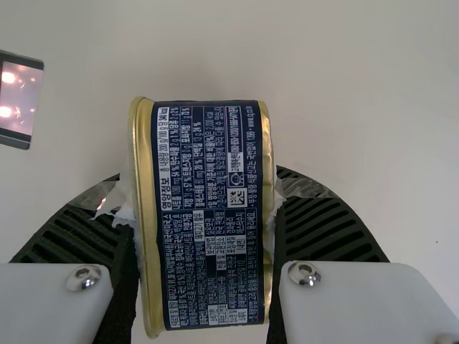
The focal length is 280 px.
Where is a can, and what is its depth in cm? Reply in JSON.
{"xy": [207, 215], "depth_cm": 9.8}
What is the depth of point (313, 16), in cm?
18.7
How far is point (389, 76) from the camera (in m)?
0.19
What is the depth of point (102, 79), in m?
0.19
